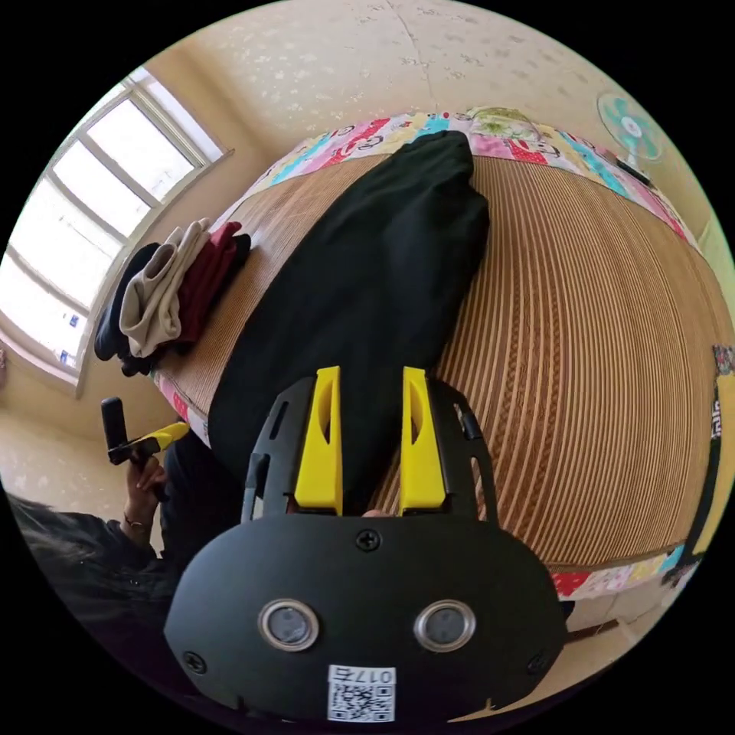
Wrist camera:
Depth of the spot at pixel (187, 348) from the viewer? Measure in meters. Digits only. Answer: 0.475
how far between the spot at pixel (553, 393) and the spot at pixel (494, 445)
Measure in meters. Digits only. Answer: 0.096
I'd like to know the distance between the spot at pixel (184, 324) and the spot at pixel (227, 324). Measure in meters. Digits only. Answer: 0.153
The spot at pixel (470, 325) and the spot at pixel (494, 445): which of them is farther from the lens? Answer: spot at pixel (470, 325)
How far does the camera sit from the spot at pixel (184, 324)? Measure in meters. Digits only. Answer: 0.428
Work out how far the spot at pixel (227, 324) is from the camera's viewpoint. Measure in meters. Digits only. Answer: 0.426
